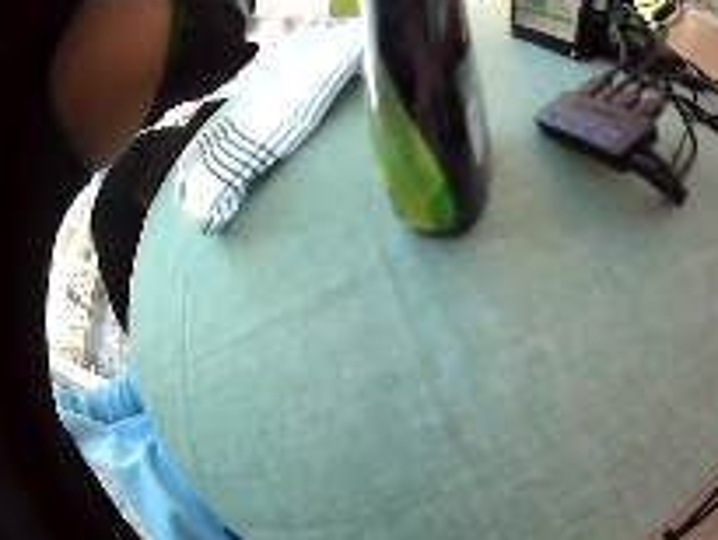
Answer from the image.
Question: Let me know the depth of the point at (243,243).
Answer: 22.9 cm.

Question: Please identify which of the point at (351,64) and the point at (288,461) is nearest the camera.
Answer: The point at (288,461).

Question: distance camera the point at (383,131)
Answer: 13.2 cm.

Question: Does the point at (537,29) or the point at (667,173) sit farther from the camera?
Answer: The point at (537,29).

